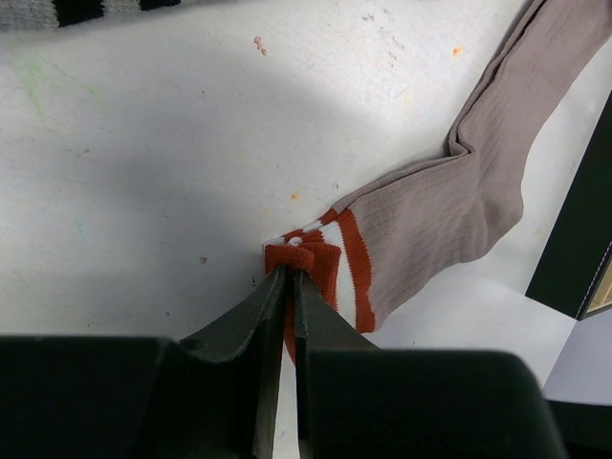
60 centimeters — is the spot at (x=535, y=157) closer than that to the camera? yes
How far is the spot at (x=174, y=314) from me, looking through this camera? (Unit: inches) 5.4
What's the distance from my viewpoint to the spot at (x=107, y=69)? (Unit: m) 0.099
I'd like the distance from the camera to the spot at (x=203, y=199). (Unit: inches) 5.0
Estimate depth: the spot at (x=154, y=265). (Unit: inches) 4.9
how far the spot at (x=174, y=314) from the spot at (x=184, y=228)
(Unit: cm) 3.3
